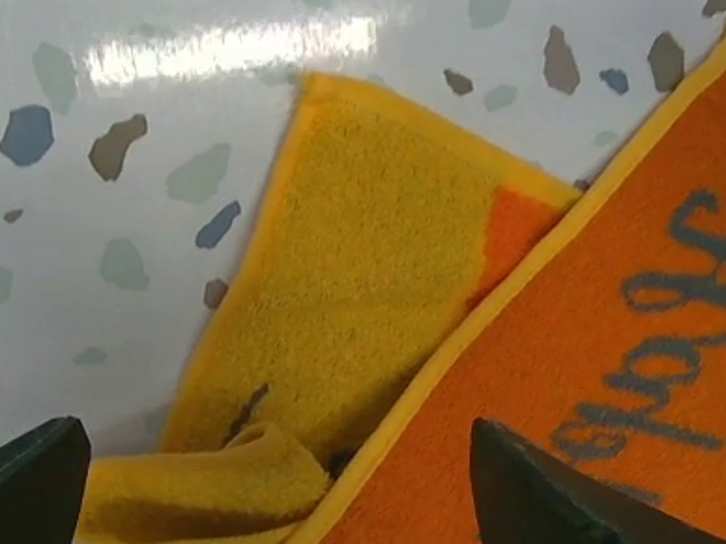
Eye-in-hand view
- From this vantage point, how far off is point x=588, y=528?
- Around 8.9 cm
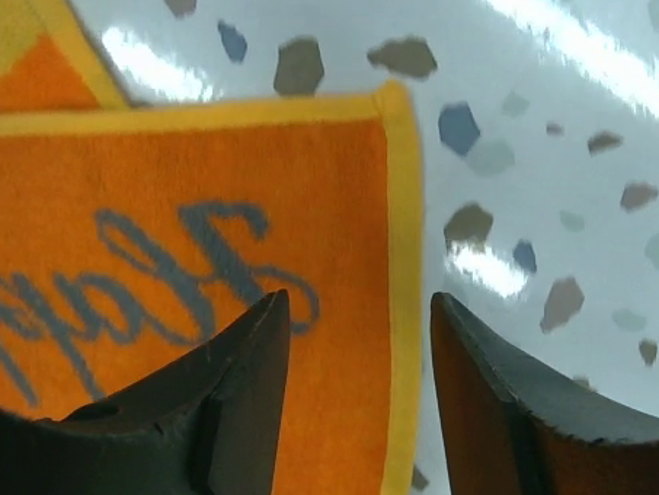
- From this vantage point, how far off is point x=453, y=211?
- Around 17.6 cm
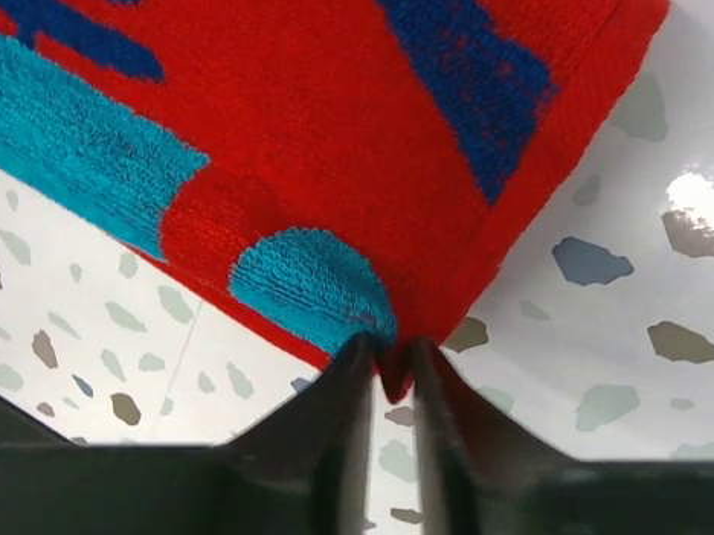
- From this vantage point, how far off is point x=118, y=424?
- Around 26.1 cm
